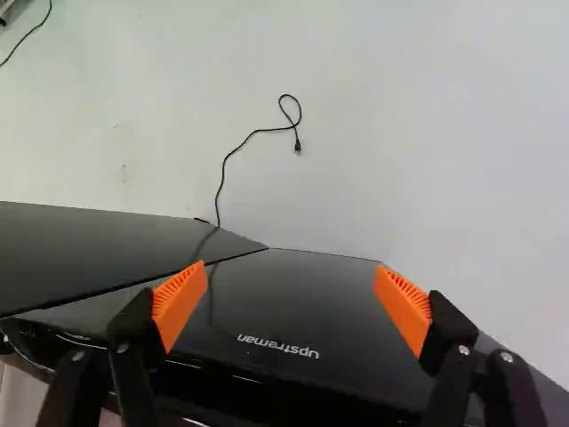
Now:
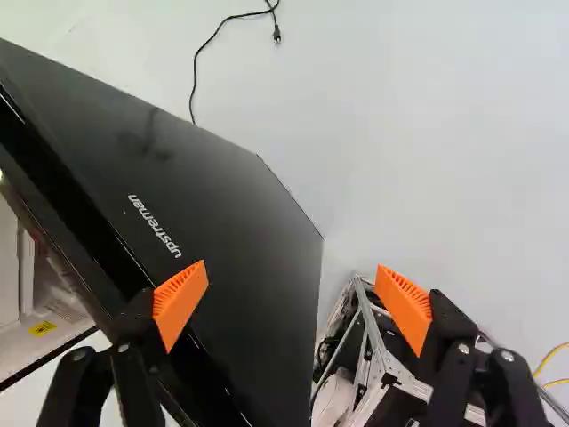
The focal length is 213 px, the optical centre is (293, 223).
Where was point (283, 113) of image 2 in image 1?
[301, 212]
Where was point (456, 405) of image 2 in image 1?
on the gripper
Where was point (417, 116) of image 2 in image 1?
[431, 221]
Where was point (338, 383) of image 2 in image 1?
out of view
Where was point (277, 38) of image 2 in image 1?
[298, 149]
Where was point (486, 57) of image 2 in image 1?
[494, 169]
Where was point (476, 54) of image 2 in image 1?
[484, 167]
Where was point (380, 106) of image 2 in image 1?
[395, 210]
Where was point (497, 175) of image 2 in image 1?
[520, 281]
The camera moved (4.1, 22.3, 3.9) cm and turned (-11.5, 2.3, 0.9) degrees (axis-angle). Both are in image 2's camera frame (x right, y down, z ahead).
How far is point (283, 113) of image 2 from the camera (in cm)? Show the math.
Same point in image 1: (301, 212)
Lens distortion: small
Corrected for the turn = (301, 212) rotated by (11.5, -2.3, -0.9) degrees = (292, 168)
Disparity in y = 168 - 113 = 55 px
Pixels from centre = 168 - 223 = -55 px
Depth = (focal length · move down - pixels from centre · move ahead) / disparity = (213 · 22.3 - (-55) · 3.9) / 55 = (4749.9 - (-214.5)) / 55 = 4964.4 / 55 = 90.3 cm
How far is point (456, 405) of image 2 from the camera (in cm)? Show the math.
Same point in image 1: it moves with the camera, so can't triangulate
Depth by eye ≈ 8.0 cm
